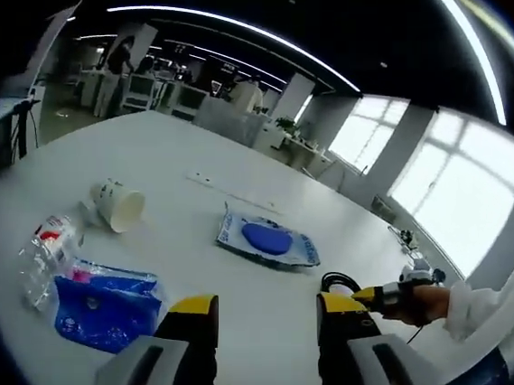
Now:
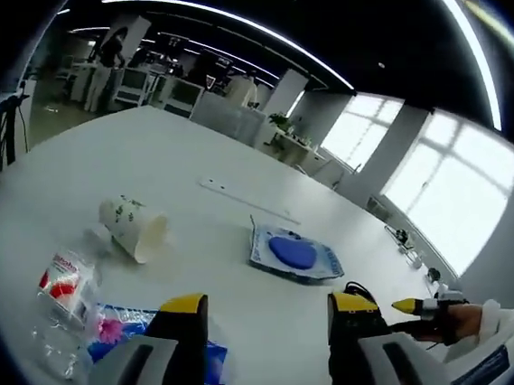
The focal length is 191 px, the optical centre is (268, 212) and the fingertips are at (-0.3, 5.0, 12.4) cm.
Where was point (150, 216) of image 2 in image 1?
[125, 192]
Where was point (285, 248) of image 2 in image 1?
[258, 234]
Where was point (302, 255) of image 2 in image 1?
[275, 241]
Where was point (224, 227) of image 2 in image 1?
[200, 212]
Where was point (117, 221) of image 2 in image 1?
[101, 197]
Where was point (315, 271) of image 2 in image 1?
[288, 257]
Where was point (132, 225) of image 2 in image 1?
[110, 199]
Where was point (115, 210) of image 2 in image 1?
[101, 188]
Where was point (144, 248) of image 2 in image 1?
[120, 220]
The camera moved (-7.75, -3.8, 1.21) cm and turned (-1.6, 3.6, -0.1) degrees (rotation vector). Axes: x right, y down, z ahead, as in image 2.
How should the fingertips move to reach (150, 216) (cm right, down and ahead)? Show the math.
Match in image 1: (125, 192)
Lens distortion: too large to triangulate
Depth by eye ≈ 18.4 cm
Right of the camera ≈ -13.2 cm
Down from the camera ≈ 0.6 cm
From the fingertips = (right, down, depth) - fingertips = (-13.2, 0.6, 18.4) - (-0.3, 5.0, 12.4) = (-12.9, -4.4, 6.0) cm
Would the fingertips close on that exact spot? no
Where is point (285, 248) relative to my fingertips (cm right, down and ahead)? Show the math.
Match in image 1: (258, 234)
Lens distortion: small
Without the rotation = (258, 234) rotated by (1.6, -3.6, 0.1) degrees = (246, 229)
Parallax in x = 246 - 285 = -39 px
Pixels from centre = 246 - 268 = -22 px
Depth = (focal length * move right - pixels from centre * move ahead) / parallax = (191 * (-7.75) - (-22) * 1.21) / (-39) = (-1480.25 - (-26.62)) / (-39) = -1453.63 / (-39) = 37.3 cm
Right of the camera ≈ 3.2 cm
Down from the camera ≈ 7.3 cm
From the fingertips = (right, down, depth) - fingertips = (3.2, 7.3, 37.3) - (-0.3, 5.0, 12.4) = (3.5, 2.3, 24.9) cm
Would the fingertips close on that exact spot? no
